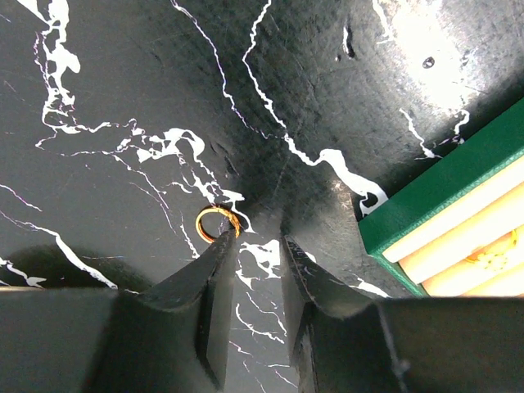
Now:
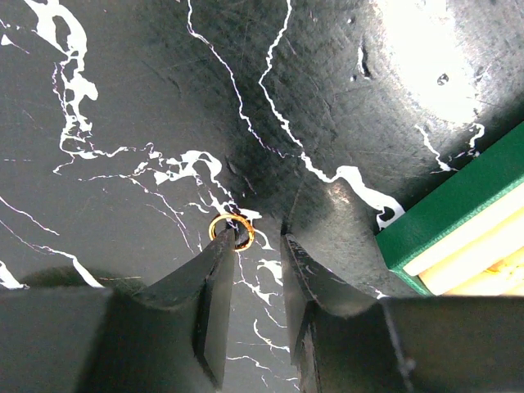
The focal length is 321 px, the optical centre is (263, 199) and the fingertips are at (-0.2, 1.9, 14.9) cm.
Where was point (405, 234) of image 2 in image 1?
[387, 220]
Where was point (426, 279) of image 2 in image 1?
[406, 266]
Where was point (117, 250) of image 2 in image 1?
[100, 228]
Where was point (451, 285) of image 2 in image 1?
[431, 273]
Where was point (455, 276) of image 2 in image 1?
[435, 264]
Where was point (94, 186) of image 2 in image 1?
[77, 161]
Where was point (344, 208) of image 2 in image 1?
[327, 192]
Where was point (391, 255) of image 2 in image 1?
[371, 241]
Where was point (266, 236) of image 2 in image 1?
[248, 218]
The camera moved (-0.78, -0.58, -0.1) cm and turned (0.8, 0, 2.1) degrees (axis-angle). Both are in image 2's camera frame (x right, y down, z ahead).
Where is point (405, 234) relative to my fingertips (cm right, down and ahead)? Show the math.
In image 1: (387, 220)
Lens distortion: small
With the camera's turn undone = (387, 220) rotated by (-0.8, 0, -2.1) degrees = (388, 220)
Parallax in x = 388 − 405 = -17 px
Pixels from centre = 388 − 263 = 125 px
Depth = (focal length × move right − pixels from centre × move ahead) / parallax = (321 × (-0.78) − 125 × (-0.1)) / (-17) = (-250.38 − (-12.5)) / (-17) = -237.88 / (-17) = 14.0 cm
Right of the camera = (x − centre x) × depth / focal length = (405 − 263) × 14.0 / 321 = 6.2 cm
Down from the camera = (y − centre y) × depth / focal length = (234 − 199) × 14.0 / 321 = 1.5 cm
Offset = (right, down, depth) − fingertips = (6.2, 1.5, 14.0) − (-0.2, 1.9, 14.9) = (6.4, -0.4, -0.9) cm
Between the fingers? no
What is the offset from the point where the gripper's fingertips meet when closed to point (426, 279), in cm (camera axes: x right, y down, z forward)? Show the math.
In image 1: (406, 266)
Lens distortion: small
With the camera's turn undone = (406, 266) rotated by (-0.8, 0, -2.1) degrees = (409, 265)
Parallax in x = 409 − 426 = -17 px
Pixels from centre = 409 − 263 = 146 px
Depth = (focal length × move right − pixels from centre × move ahead) / parallax = (321 × (-0.78) − 146 × (-0.1)) / (-17) = (-250.38 − (-14.6)) / (-17) = -235.78 / (-17) = 13.9 cm
Right of the camera = (x − centre x) × depth / focal length = (426 − 263) × 13.9 / 321 = 7.1 cm
Down from the camera = (y − centre y) × depth / focal length = (279 − 199) × 13.9 / 321 = 3.5 cm
Offset = (right, down, depth) − fingertips = (7.1, 3.5, 13.9) − (-0.2, 1.9, 14.9) = (7.3, 1.6, -1.0) cm
Between the fingers? no
